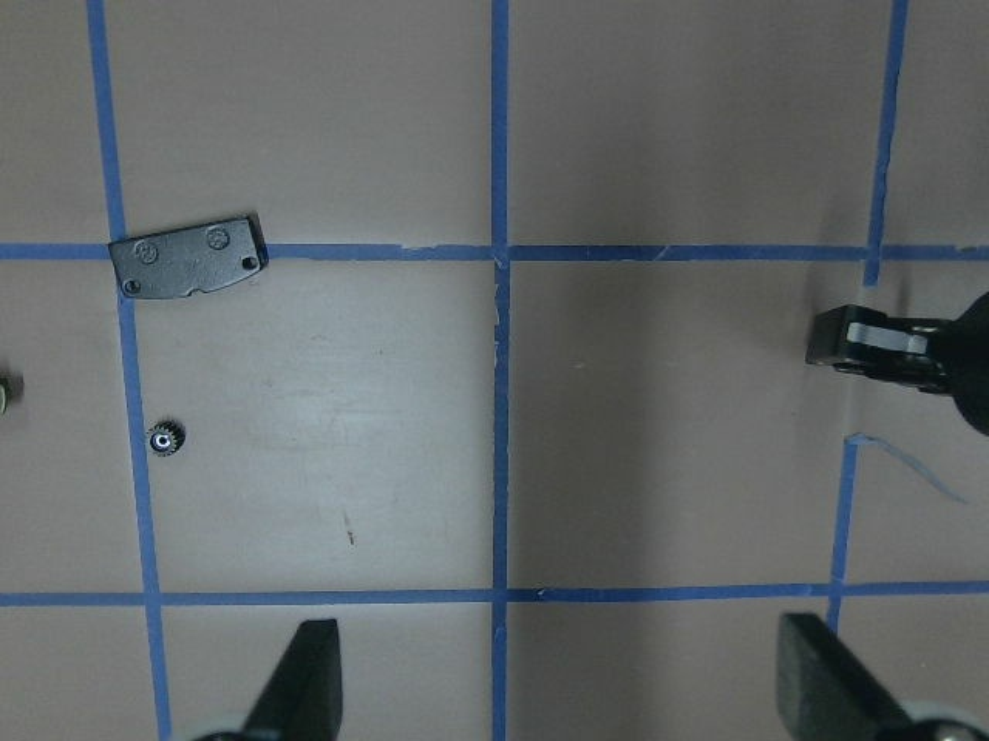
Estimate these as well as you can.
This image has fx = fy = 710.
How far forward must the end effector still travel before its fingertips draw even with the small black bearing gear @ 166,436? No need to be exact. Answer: 31 cm ahead.
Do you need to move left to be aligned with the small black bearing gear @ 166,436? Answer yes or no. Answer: Yes
